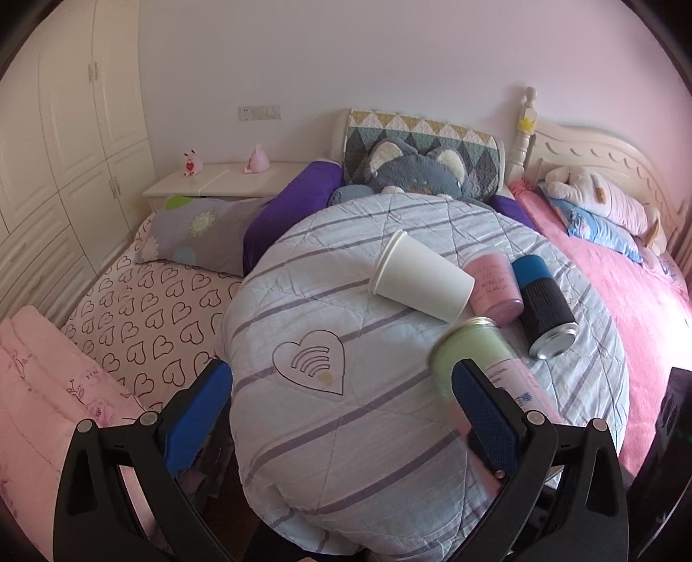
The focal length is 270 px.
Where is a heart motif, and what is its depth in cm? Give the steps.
Pixel: (311, 363)
Endpoints: (273, 351), (344, 364)
Apparent size = √((344 - 273)² + (364 - 351)²) = 72 px
Physical size ≈ 6.5 cm
Distance = focal length · physical size / apparent size = 270 · 6.5 / 72 = 24.4 cm
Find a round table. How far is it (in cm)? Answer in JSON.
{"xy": [346, 432], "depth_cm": 18.2}
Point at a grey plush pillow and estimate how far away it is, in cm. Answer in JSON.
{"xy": [414, 173], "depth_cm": 88.0}
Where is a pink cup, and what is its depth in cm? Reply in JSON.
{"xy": [494, 285], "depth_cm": 24.0}
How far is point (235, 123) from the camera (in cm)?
119.7
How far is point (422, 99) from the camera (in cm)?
95.2
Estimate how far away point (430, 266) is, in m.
0.245
